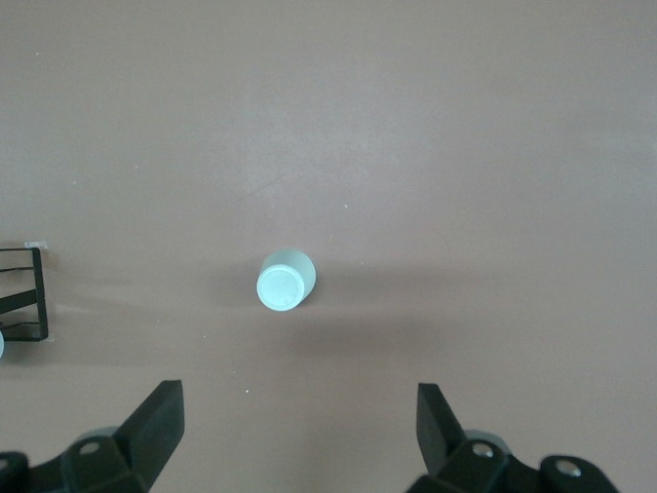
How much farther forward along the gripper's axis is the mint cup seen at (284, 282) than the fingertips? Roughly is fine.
30cm.
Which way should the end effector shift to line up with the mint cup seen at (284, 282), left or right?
Left.
